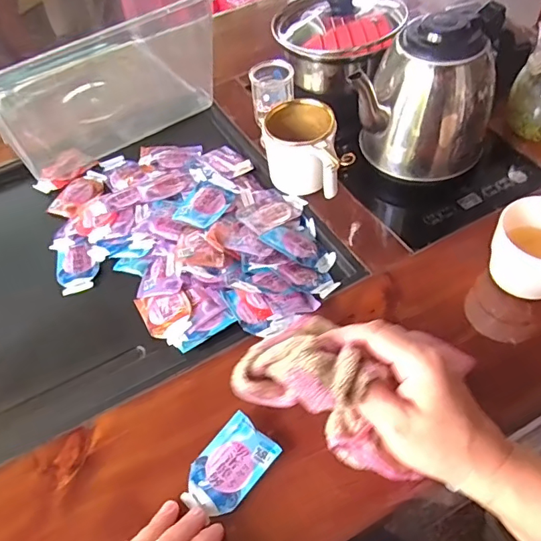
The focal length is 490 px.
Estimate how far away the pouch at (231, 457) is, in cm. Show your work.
Endpoints: (256, 428), (188, 507)
Real span ~ 8.1 cm
Apparent span = sqrt((256 - 188)**2 + (507 - 428)**2) = 104 px
Depth = focal length * real span / apparent span = 490 * 8.1 / 104 = 38.2 cm
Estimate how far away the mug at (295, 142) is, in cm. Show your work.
Endpoints: (300, 98), (300, 196)
Real span ~ 10.6 cm
Apparent span = 196 - 98 = 98 px
Depth = focal length * real span / apparent span = 490 * 10.6 / 98 = 53.0 cm
